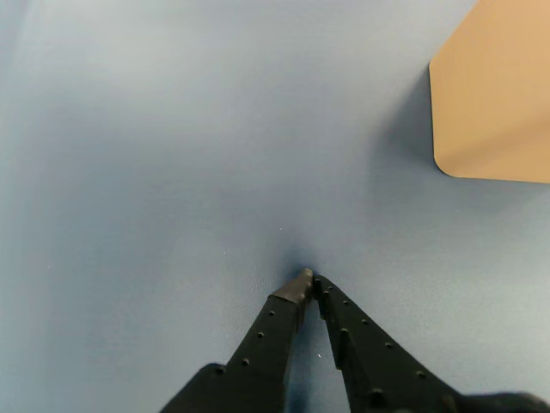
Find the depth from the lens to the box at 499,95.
9.5 cm.
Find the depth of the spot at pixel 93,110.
17.2 cm.
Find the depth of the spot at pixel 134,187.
16.3 cm.
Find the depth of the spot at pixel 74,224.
16.4 cm.
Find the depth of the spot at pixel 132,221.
16.0 cm.
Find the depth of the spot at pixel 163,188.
16.0 cm.
